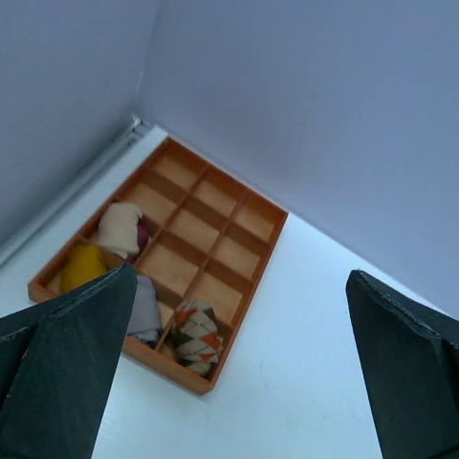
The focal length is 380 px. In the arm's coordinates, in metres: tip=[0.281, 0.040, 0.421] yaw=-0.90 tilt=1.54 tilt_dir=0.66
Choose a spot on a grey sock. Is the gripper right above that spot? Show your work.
Grey sock: pixel (145, 309)
Spot straight below the gripper: (101, 431)
Error right in the picture ≈ 0.012 m
Error up in the picture ≈ 0.130 m
Picture right, in the arm's axes = (cos(yaw), sin(yaw)) = (cos(-0.90), sin(-0.90)) = (0.622, -0.783)
Picture up, in the arm's axes = (-sin(yaw), cos(yaw)) = (0.783, 0.622)
Move = error right · picture right + error up · picture up = 0.012 · (0.622, -0.783) + 0.130 · (0.783, 0.622) = (0.109, 0.071) m
Target = tip + move = (0.281, 0.040) + (0.109, 0.071) = (0.390, 0.111) m
Distance to move = √(0.109² + 0.071²) = 0.130 m
Lined up (within 0.02 m)? 0.130 ≥ 0.02, so no
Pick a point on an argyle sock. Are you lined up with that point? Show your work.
Argyle sock: pixel (198, 336)
Spot straight below the gripper: (101, 431)
Error right in the picture ≈ 0.083 m
Error up in the picture ≈ 0.108 m
Picture right, in the arm's axes = (cos(yaw), sin(yaw)) = (cos(-0.90), sin(-0.90)) = (0.622, -0.783)
Picture up, in the arm's axes = (-sin(yaw), cos(yaw)) = (0.783, 0.622)
Move = error right · picture right + error up · picture up = 0.083 · (0.622, -0.783) + 0.108 · (0.783, 0.622) = (0.136, 0.002) m
Target = tip + move = (0.281, 0.040) + (0.136, 0.002) = (0.417, 0.042) m
Distance to move = √(0.136² + 0.002²) = 0.136 m
Lined up (within 0.02 m)? 0.136 ≥ 0.02, so no
